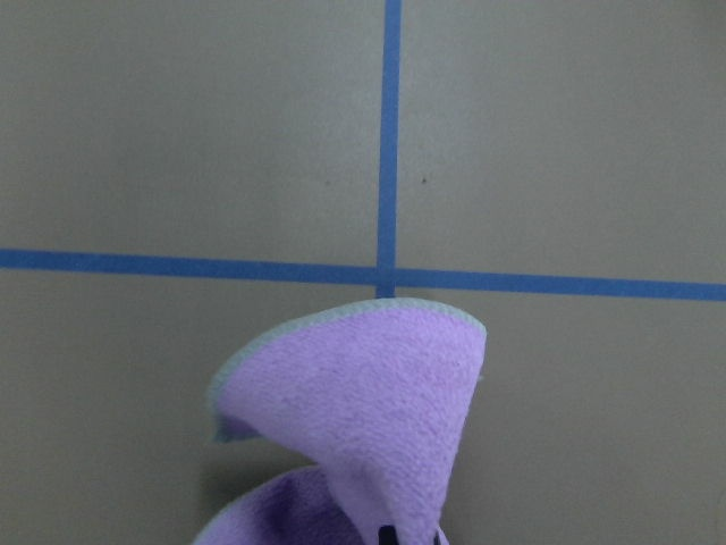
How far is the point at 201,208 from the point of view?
279 millimetres

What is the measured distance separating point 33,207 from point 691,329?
35.9 centimetres

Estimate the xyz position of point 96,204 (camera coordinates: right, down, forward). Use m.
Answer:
(-0.140, -0.034, 0.274)

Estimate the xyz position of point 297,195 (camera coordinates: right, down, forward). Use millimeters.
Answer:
(-36, -41, 286)

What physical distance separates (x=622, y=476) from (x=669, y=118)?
0.214 metres

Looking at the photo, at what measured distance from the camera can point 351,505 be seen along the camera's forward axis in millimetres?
182

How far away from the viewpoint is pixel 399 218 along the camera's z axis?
0.289 m

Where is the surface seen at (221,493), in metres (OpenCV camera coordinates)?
(-0.067, 0.105, 0.247)

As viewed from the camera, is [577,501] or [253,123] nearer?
[577,501]

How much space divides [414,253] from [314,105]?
10.3 centimetres

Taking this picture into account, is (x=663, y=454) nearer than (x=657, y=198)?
Yes

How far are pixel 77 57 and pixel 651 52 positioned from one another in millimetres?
346

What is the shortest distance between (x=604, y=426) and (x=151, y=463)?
0.227 m

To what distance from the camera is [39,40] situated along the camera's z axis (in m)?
0.292

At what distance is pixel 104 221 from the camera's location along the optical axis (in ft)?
0.892

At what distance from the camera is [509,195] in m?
0.299

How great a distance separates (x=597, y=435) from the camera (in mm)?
271

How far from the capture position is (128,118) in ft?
0.941

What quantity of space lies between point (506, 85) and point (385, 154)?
0.292 ft

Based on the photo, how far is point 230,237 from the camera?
0.908ft
